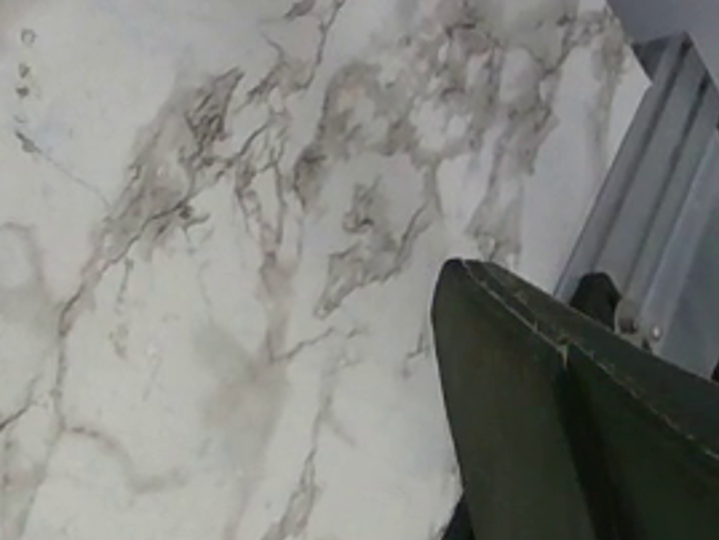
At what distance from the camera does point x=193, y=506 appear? 40.3 centimeters.
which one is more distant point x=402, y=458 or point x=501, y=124 Point x=501, y=124.
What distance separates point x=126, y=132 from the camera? 39.7 centimeters.
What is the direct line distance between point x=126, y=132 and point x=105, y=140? 1.1 centimeters.
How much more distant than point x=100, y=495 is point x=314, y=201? 9.9 centimeters.
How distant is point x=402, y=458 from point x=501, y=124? 18.6 centimeters.
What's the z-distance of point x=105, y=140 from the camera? 39.0 centimeters.
